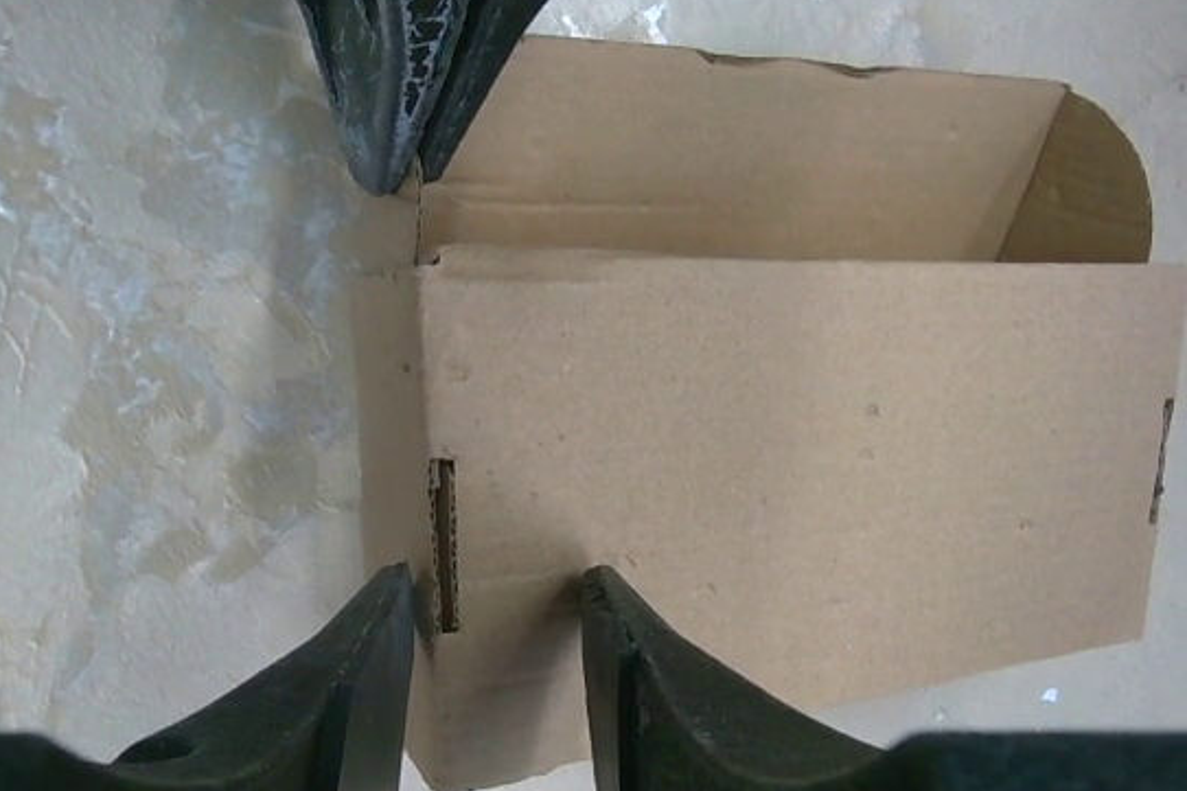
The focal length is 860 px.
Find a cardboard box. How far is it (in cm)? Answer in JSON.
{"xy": [804, 345], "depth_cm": 16.0}
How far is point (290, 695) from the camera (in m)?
0.09
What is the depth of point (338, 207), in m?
0.18
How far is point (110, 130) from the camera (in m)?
0.16
